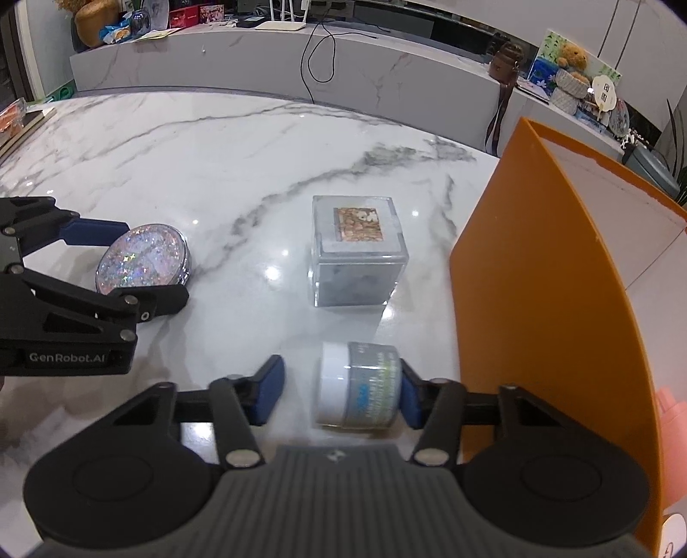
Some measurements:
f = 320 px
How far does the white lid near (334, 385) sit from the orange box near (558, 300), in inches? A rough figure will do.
about 4 inches
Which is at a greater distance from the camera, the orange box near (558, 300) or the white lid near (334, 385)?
the white lid
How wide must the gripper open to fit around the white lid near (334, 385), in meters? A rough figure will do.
about 0.01 meters
